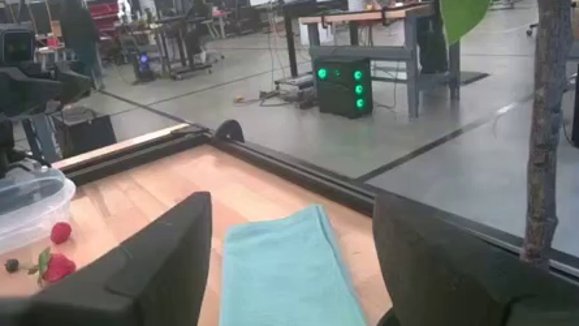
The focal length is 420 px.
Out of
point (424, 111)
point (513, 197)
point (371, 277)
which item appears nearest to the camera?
point (371, 277)

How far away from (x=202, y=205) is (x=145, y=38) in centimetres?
490.1

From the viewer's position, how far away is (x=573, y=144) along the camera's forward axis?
2.733 meters

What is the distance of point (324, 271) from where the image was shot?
389 mm

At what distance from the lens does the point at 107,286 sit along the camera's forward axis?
0.199 feet

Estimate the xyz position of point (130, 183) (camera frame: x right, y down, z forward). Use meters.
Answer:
(-0.269, 0.034, 0.695)

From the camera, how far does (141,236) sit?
0.078 m

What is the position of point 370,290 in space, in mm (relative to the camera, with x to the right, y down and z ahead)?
(70, 112, 385)

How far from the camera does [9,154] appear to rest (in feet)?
2.016

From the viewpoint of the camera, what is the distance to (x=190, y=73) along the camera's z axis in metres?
4.760

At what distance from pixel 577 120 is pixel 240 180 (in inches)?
107.70

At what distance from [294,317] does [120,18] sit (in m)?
4.765

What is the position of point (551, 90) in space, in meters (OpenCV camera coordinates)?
(0.078, -0.022, 0.132)

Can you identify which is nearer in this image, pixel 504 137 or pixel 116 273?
pixel 116 273

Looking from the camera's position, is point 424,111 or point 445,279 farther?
point 424,111

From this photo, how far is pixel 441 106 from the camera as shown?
3.662 m

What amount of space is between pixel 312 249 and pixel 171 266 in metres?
0.360

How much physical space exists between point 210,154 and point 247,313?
0.465m

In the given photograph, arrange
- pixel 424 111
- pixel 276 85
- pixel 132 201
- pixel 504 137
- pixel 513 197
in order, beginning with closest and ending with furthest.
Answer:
pixel 132 201 → pixel 513 197 → pixel 504 137 → pixel 424 111 → pixel 276 85

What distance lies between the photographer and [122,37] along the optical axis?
4456 millimetres

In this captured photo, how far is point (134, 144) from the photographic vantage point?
0.837 meters

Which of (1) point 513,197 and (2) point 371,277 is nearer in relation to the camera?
(2) point 371,277

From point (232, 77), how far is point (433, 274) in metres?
4.727
